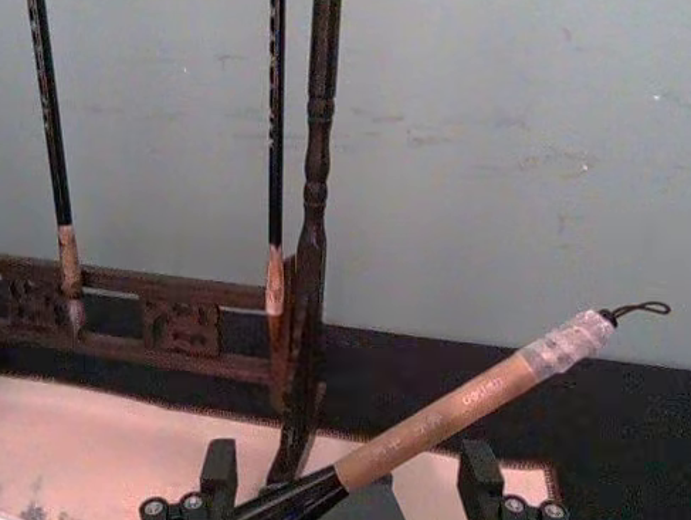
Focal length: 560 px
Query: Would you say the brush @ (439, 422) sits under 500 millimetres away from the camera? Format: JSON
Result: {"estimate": true}
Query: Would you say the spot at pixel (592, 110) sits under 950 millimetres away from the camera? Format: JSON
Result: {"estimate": true}
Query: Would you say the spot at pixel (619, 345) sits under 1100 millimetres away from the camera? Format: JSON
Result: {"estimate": true}
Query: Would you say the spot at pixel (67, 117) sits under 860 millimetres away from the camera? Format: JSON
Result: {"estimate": true}
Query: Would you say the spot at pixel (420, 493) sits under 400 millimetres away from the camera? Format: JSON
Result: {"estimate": true}
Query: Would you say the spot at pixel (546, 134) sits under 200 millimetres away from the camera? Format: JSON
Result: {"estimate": false}
